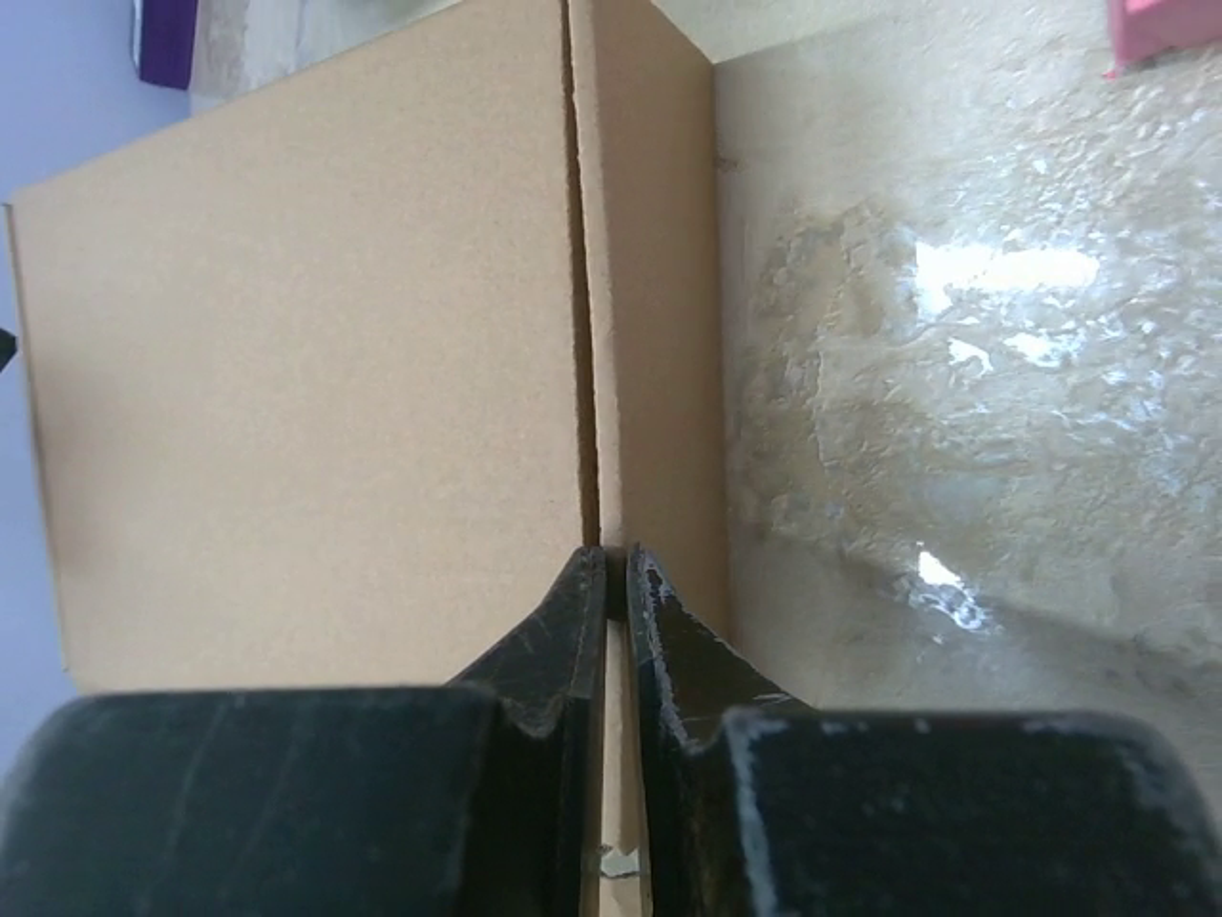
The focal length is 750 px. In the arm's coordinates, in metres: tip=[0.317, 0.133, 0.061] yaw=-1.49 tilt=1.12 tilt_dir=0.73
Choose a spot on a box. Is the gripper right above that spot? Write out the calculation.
Box: at (371, 329)
Spot straight below the gripper: (792, 534)
Gap right in the image ≈ -0.063 m
Gap up in the image ≈ 0.049 m
Image right, in the arm's axes = (cos(yaw), sin(yaw)) = (cos(-1.49), sin(-1.49)) = (0.081, -0.997)
Image up, in the arm's axes = (-sin(yaw), cos(yaw)) = (0.997, 0.081)
Move = gap right × image right + gap up × image up = -0.063 × (0.081, -0.997) + 0.049 × (0.997, 0.081) = (0.044, 0.067) m
Target = tip + move = (0.317, 0.133) + (0.044, 0.067) = (0.361, 0.200) m
Distance to move = √(0.044² + 0.067²) = 0.080 m
Lined up (within 0.02 m)? 0.080 ≥ 0.02, so no
